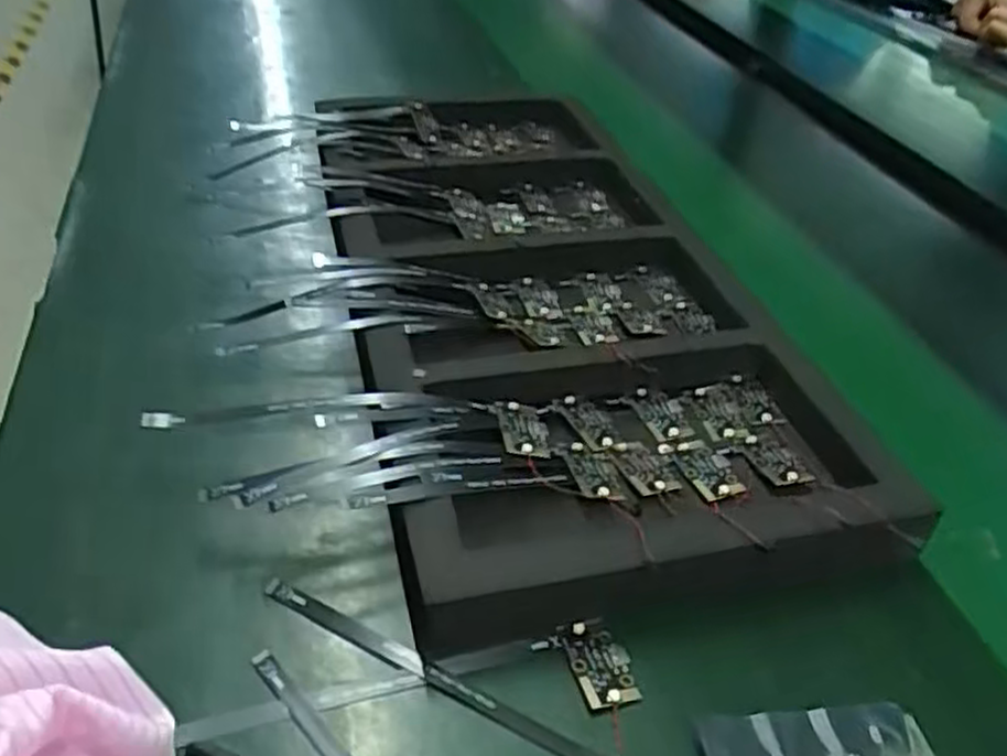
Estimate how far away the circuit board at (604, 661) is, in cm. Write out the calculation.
Endpoints: (581, 621), (619, 706)
True size ≈ 3.5 cm
Apparent size = √((619 - 581)² + (706 - 621)²) = 93 px
Focal length ≈ 840 px
Depth = focal length × true size / apparent size = 840 × 3.5 / 93 = 31.6 cm
